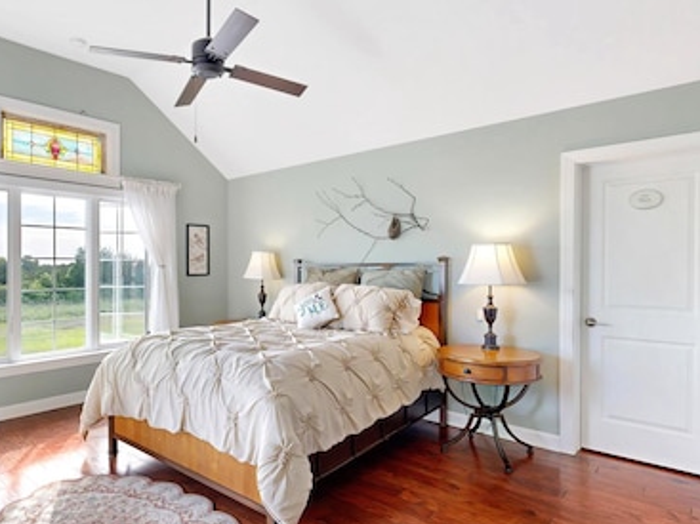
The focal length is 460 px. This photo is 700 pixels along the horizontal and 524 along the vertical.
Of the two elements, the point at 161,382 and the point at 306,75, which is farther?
the point at 306,75

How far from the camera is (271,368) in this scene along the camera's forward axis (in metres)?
2.29

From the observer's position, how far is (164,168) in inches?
183

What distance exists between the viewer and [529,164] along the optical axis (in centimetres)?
359

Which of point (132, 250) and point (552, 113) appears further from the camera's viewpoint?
point (132, 250)

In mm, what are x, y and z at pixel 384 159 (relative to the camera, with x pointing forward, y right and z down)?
(4234, 266, -924)

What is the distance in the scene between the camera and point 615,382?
3450mm

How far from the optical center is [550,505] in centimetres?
267

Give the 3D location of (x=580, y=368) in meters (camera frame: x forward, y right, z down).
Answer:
(3.54, 1.58, 0.75)

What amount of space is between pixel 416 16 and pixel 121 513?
3.39 m

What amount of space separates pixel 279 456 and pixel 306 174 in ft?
10.6

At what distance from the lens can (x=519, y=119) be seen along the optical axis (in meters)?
3.62

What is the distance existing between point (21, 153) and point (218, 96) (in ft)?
5.95

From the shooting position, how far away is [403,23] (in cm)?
314

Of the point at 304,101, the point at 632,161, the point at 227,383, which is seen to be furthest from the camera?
the point at 304,101

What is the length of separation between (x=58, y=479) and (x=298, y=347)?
1.64m

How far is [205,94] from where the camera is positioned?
4268 millimetres

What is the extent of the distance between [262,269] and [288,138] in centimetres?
137

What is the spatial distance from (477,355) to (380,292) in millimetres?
810

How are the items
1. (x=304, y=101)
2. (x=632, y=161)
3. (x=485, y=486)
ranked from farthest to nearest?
(x=304, y=101)
(x=632, y=161)
(x=485, y=486)

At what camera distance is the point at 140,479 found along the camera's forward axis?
257 centimetres

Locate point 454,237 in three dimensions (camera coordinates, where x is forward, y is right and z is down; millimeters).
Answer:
(3881, 799, -199)
